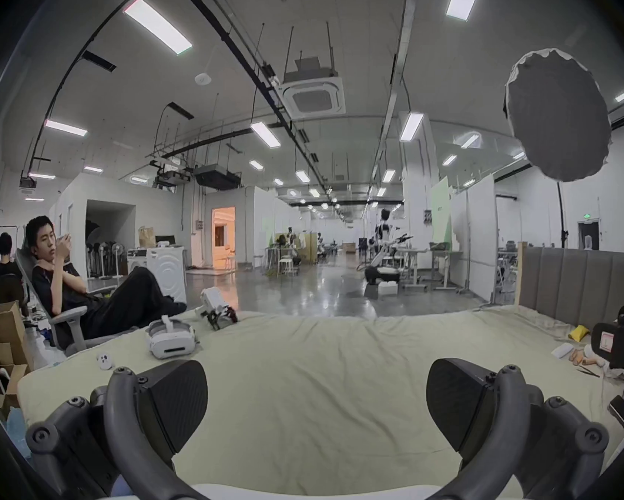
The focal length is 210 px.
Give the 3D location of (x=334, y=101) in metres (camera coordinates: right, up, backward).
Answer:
(0.348, 2.465, -2.926)

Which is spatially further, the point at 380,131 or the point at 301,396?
the point at 380,131

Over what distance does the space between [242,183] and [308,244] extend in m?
3.38

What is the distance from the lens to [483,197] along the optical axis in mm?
2263

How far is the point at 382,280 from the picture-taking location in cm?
380.3

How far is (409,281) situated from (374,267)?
77.3cm

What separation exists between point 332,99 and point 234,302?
3.64 m

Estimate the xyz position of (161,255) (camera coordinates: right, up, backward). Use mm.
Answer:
(-1750, -50, -2036)

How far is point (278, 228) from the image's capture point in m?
7.50

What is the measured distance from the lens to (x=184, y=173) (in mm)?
6230

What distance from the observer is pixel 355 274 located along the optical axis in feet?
17.31

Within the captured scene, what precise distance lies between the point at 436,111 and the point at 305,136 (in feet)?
14.26

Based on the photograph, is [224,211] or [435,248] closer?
[435,248]

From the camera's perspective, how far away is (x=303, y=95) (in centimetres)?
275.6

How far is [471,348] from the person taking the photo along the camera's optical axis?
53.4 centimetres

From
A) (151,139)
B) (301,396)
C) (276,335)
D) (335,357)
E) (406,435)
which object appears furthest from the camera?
(151,139)

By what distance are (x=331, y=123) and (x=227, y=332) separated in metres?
6.79

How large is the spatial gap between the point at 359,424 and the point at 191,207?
7957mm

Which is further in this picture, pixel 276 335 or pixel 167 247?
pixel 167 247

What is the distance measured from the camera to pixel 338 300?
3120 mm

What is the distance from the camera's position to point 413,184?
545.3 centimetres

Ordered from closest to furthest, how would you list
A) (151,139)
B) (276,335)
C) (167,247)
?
(276,335) → (167,247) → (151,139)

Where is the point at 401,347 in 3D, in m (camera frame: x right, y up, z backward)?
(0.315, -0.341, -0.640)
